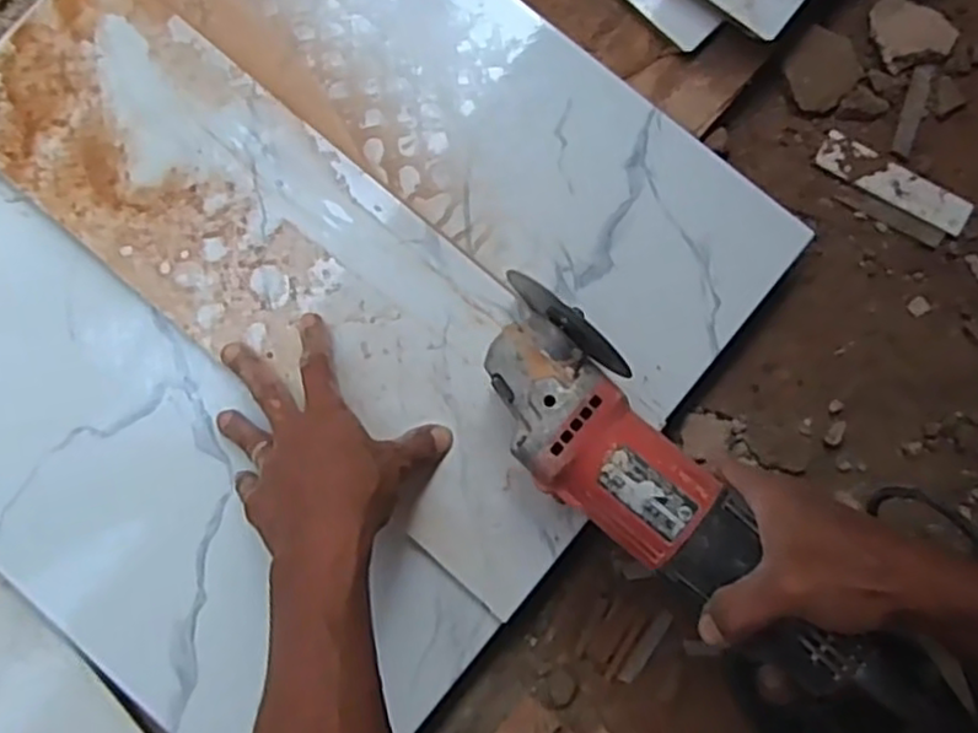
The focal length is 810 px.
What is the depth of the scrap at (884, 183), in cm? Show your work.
Edges: (820, 145), (966, 225)
Real size: about 11.7 cm
Size in pixels = sqrt((966 - 820)^2 + (225 - 145)^2) = 166 px
Depth = focal length * real size / size in pixels = 810 * 11.7 / 166 = 57.1 cm
